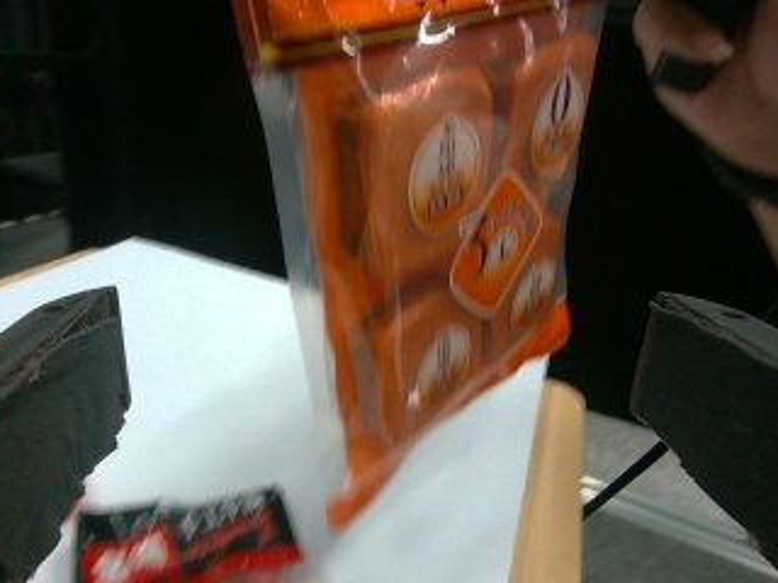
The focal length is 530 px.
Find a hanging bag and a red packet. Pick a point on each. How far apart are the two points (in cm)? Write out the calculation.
Hanging bag: at (436, 231), depth: about 18.3 cm
Red packet: at (185, 547), depth: about 25.6 cm
Difference in the image plane: about 18.0 cm
Depth difference = 25.6 - 18.3 = 7.3 cm
Straight-line distance = sqrt(difference in the image plane^2 + depth difference^2) = sqrt(18.0^2 + 7.3^2) = 19.4 cm
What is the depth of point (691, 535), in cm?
113.3
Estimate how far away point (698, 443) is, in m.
0.078
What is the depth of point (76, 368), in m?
0.073
